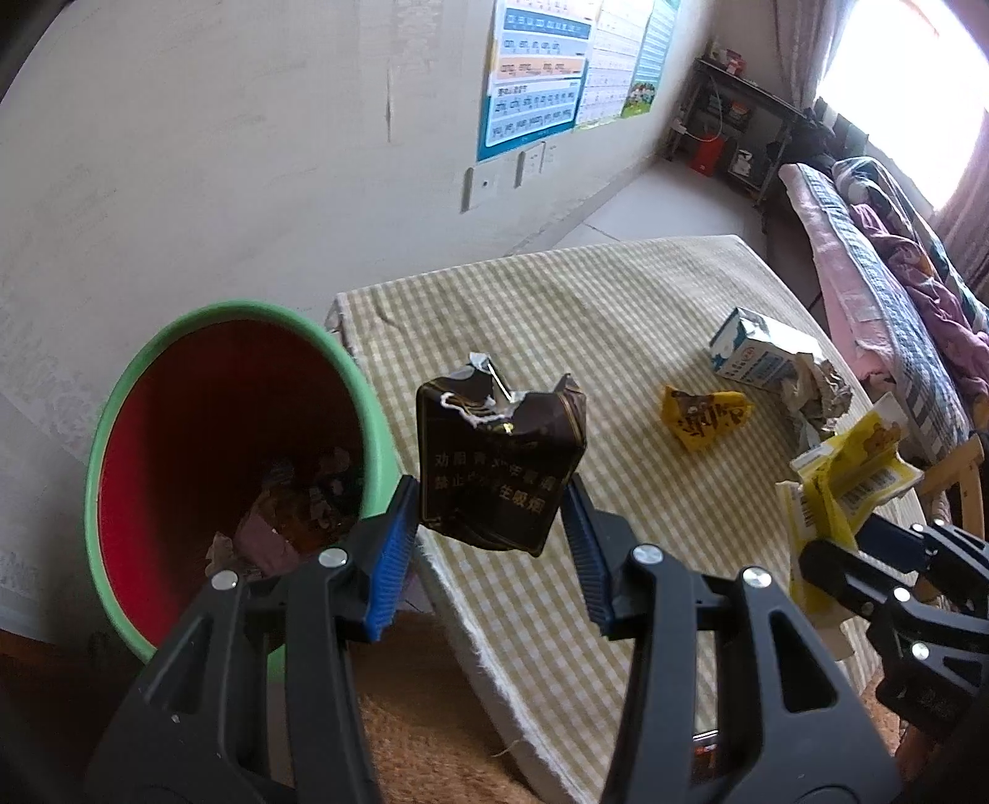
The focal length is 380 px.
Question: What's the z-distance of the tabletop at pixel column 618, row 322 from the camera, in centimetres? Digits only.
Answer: 29.9

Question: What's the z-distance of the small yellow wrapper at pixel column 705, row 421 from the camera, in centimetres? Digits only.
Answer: 23.5

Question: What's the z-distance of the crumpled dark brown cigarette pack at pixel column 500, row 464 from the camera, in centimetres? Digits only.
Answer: 10.7

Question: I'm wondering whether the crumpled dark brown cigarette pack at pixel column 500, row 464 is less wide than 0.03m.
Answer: No

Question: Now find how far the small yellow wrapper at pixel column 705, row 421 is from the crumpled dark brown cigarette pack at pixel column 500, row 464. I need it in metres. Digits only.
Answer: 0.193

